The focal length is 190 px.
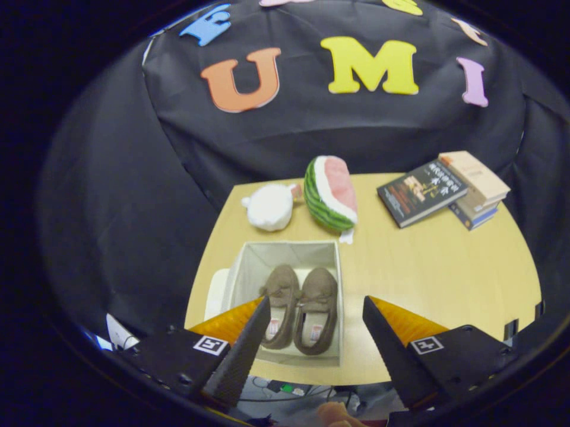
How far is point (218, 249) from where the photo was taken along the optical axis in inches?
23.53

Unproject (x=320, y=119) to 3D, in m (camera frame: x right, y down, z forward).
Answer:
(0.121, -0.423, 0.654)

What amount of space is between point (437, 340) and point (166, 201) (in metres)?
1.024

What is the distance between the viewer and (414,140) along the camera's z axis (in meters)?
0.616

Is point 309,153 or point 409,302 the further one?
point 309,153

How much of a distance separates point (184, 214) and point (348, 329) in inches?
36.78

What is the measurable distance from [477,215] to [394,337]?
1.934 feet

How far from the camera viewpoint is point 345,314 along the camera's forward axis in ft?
1.159

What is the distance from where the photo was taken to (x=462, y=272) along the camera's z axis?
308 mm

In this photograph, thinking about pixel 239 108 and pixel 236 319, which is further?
pixel 239 108

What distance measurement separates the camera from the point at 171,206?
2.755 feet

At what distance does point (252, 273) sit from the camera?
0.381 m

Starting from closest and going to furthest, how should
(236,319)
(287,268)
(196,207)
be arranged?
(236,319) < (287,268) < (196,207)

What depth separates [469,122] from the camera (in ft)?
1.430

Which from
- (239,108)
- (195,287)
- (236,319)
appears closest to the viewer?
(236,319)

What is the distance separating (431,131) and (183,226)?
129.2 centimetres

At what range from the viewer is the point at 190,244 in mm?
959

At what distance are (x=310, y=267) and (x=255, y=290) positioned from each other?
0.144 m

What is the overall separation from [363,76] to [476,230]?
0.745 m

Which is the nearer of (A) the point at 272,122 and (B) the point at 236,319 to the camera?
(B) the point at 236,319

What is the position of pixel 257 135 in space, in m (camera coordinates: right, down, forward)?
(-0.128, -0.375, 0.745)

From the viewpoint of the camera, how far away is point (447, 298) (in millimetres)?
283

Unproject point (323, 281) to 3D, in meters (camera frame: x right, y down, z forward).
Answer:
(0.071, 0.155, 0.353)
